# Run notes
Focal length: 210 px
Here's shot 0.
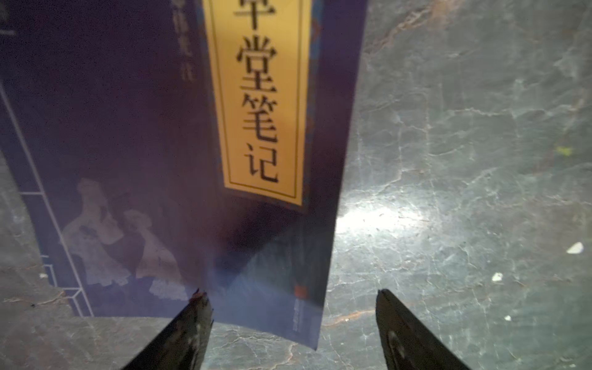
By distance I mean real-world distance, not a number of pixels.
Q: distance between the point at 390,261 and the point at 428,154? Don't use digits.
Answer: three inches
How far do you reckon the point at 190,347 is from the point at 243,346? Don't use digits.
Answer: four inches
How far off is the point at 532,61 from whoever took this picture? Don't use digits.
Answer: four inches
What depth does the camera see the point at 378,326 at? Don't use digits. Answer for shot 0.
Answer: four inches
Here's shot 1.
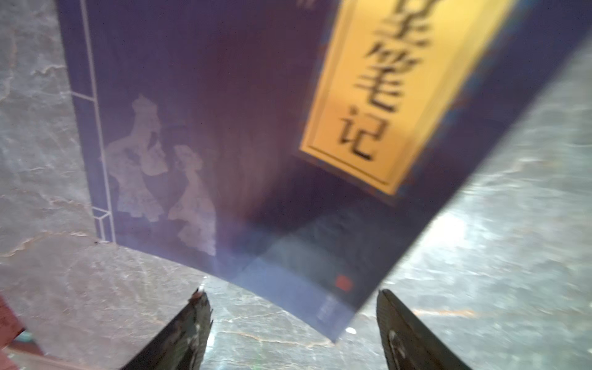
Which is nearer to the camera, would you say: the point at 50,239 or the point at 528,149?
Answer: the point at 528,149
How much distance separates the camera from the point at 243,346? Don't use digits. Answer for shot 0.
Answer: six inches
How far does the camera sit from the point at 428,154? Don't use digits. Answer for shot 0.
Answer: four inches
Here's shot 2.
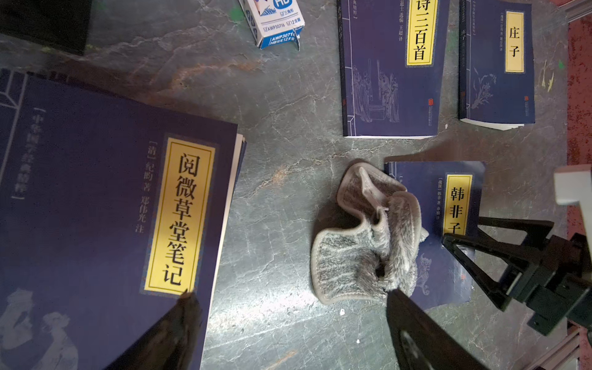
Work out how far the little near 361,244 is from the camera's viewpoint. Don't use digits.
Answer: nine inches
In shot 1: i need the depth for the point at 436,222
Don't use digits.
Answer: four inches
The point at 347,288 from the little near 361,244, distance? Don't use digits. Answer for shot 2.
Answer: two inches
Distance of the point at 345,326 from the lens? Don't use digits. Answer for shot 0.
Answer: six inches
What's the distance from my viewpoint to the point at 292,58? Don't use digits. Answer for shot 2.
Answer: eight inches
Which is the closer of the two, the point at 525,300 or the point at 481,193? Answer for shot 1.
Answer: the point at 481,193
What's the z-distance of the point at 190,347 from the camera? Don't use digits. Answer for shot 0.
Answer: three inches
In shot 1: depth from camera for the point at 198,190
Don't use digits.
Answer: five inches
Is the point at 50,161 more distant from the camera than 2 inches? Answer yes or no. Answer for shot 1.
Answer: yes
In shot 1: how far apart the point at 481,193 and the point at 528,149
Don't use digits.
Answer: one inch
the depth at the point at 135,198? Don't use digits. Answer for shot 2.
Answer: five inches
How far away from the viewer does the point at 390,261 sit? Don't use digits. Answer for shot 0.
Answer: five inches
